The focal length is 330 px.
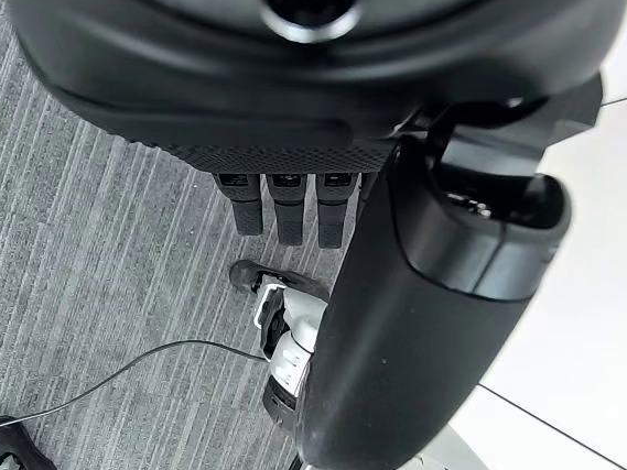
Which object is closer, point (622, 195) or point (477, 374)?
point (477, 374)

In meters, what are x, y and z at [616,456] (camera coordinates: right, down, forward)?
(0.285, 0.209, 0.306)

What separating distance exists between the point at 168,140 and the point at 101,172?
1.960ft

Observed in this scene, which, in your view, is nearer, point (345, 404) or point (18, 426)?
point (345, 404)

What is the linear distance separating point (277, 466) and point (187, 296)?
0.423 metres

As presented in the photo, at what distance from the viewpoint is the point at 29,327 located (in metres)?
0.578

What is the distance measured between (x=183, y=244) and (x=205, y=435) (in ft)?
1.269

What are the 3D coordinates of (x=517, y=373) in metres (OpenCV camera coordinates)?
(0.255, 0.174, 0.416)

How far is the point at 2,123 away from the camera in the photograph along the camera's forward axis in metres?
0.528

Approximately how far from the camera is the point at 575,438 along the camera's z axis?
13.39 inches

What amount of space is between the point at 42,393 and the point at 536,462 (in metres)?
0.762

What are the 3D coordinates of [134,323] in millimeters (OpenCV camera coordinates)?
(-323, 160, 611)

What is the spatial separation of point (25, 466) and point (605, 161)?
3.230 feet

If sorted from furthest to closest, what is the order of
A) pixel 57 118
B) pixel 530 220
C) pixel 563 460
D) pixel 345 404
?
1. pixel 57 118
2. pixel 563 460
3. pixel 345 404
4. pixel 530 220

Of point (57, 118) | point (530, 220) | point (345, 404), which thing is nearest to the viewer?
point (530, 220)

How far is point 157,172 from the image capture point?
1.907ft

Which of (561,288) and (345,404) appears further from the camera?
(561,288)

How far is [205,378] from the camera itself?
0.652 metres

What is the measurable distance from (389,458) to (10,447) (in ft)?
2.528

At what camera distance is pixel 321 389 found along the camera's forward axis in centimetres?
8.8

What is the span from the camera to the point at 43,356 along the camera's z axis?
0.588 meters

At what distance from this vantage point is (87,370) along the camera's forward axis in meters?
0.606

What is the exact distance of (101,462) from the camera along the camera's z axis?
0.632 metres
